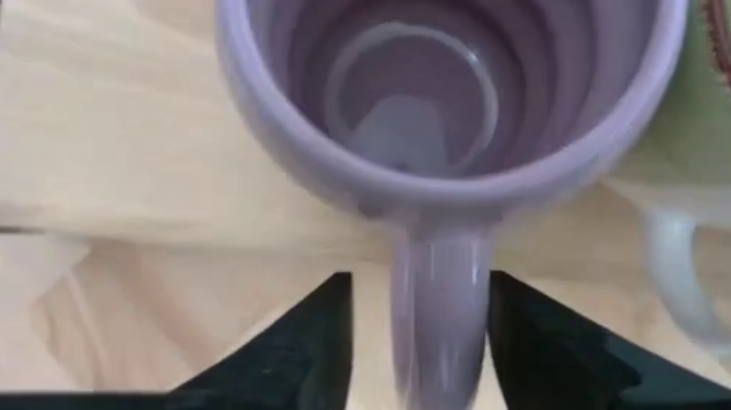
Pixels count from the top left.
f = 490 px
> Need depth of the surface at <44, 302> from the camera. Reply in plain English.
It's about 9.2 inches away.
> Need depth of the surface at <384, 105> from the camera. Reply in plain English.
It's about 5.4 inches away.
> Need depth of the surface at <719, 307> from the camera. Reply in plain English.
It's about 7.5 inches away.
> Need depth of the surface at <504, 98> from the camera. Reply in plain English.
It's about 5.1 inches away.
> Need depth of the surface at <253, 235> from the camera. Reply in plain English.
It's about 7.5 inches away.
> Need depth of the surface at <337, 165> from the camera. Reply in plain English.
It's about 2.9 inches away.
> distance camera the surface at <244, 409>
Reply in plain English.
I'd say 1.7 inches.
